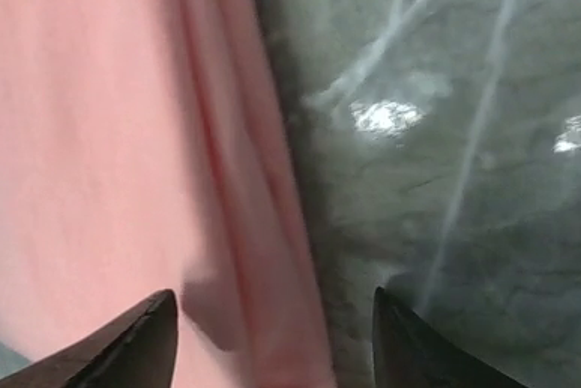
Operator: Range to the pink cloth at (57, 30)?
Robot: Depth: 147 millimetres.
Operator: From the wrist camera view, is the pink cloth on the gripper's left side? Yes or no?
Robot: Yes
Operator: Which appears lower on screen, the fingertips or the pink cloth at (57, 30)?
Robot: The fingertips are lower in the photo.
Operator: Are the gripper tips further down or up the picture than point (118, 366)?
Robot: The gripper tips are further up in the picture.
